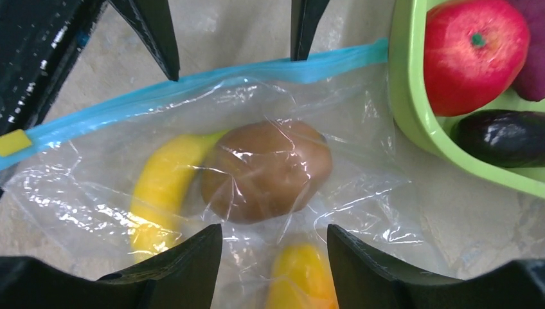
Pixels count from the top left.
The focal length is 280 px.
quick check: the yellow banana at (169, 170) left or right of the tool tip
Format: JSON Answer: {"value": "left"}
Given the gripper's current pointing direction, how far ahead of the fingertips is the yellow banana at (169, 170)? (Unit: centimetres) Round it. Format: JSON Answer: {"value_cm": 5}
